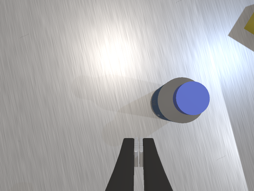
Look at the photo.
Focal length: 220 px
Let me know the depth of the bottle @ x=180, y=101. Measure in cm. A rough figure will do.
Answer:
19 centimeters
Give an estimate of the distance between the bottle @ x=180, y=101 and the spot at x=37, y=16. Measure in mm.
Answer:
248 millimeters
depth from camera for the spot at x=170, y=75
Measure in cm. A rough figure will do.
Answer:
31 centimeters
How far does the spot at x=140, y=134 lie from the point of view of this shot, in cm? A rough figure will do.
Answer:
31 centimeters
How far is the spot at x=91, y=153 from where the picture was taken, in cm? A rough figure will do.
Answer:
31 centimeters
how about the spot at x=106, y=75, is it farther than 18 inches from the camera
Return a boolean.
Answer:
False
